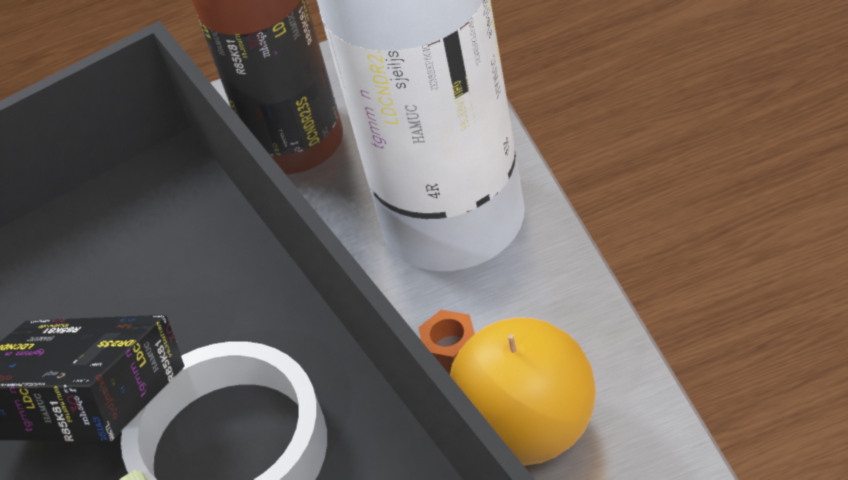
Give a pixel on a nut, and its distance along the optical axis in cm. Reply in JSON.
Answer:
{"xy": [443, 329], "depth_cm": 71.0}

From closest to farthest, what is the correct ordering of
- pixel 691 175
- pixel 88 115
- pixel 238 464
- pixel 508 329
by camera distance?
1. pixel 508 329
2. pixel 238 464
3. pixel 88 115
4. pixel 691 175

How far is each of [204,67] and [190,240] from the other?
1.513 meters

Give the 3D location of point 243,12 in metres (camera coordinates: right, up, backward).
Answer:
(-0.089, 0.112, -0.720)

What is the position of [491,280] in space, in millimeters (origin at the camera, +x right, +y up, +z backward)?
(34, -20, -733)

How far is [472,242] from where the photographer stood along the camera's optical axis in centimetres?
72.8

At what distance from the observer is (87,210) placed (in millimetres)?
809

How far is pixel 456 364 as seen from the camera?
0.641m

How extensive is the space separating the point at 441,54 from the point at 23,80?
1.796 m

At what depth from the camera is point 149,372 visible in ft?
2.191

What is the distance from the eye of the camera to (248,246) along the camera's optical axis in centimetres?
77.1

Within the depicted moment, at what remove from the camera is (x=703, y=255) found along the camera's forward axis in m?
1.853

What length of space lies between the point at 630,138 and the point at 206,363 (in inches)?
54.40

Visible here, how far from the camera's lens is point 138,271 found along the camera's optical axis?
0.772 meters

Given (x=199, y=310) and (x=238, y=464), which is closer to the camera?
(x=238, y=464)

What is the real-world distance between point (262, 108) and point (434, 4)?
17.9cm

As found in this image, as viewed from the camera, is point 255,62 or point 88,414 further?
point 255,62

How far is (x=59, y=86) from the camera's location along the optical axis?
77.6cm
